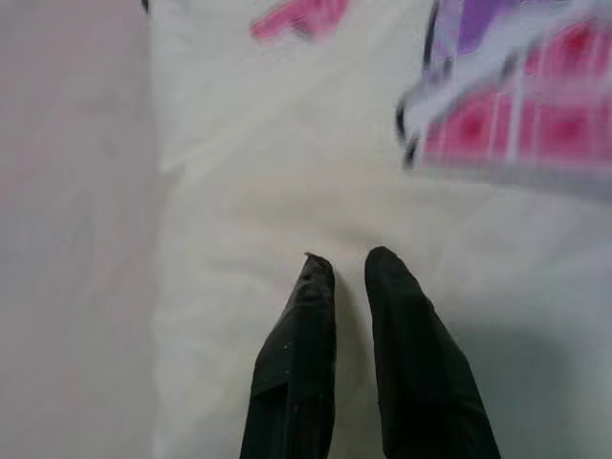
What's the depth of pixel 290,202 in this frame?
A. 0.134 metres
B. 0.411 metres
C. 0.235 metres
D. 0.076 metres
A
what is distance between pixel 531,49 and pixel 255,201
A. 0.056 metres
B. 0.032 metres
C. 0.018 metres
D. 0.099 metres
D
Where along the depth axis is pixel 451,279, counting from the camera?
A. 0.048 metres
B. 0.102 metres
B
what is distance of pixel 468,271 to the camera
A. 0.101 metres
B. 0.060 metres
C. 0.171 metres
D. 0.290 metres
A
